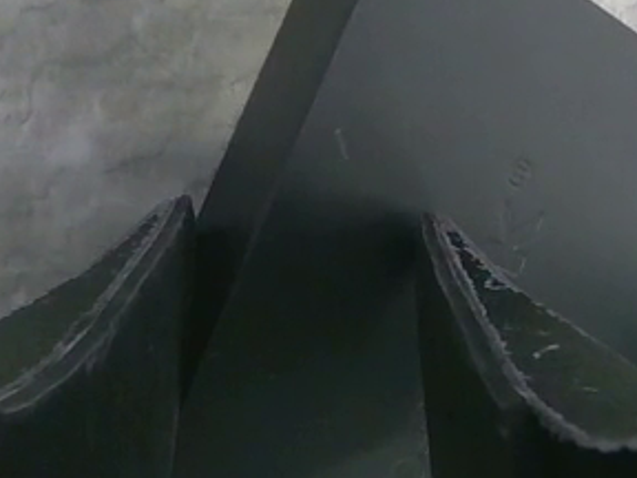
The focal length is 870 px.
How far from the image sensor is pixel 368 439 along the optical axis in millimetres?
158

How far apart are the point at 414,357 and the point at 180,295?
0.159 ft

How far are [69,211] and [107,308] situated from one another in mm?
53

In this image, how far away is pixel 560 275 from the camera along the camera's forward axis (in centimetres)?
16.9

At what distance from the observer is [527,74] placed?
0.502 ft

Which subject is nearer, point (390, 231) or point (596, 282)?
point (390, 231)

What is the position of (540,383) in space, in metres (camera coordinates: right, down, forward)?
(0.020, 0.013, 0.079)

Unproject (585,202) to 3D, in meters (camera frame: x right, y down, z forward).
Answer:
(0.052, -0.007, 0.166)

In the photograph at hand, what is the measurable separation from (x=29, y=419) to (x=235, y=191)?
0.082 m

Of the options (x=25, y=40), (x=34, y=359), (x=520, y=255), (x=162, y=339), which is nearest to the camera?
(x=34, y=359)

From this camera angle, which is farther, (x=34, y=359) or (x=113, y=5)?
(x=113, y=5)

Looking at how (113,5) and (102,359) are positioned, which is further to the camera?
(113,5)

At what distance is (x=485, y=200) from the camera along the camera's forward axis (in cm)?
15.6

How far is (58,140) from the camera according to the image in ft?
0.477

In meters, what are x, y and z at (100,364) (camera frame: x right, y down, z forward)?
(-0.021, 0.012, 0.088)

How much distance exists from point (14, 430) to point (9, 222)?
3.38 inches

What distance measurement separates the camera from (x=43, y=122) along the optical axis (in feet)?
0.471

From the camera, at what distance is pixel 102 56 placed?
0.476ft

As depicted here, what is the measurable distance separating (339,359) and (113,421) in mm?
63

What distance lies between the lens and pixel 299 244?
0.141 m

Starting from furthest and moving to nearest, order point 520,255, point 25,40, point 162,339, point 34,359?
1. point 520,255
2. point 25,40
3. point 162,339
4. point 34,359

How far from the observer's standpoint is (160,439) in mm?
116

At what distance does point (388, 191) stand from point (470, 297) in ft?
0.147
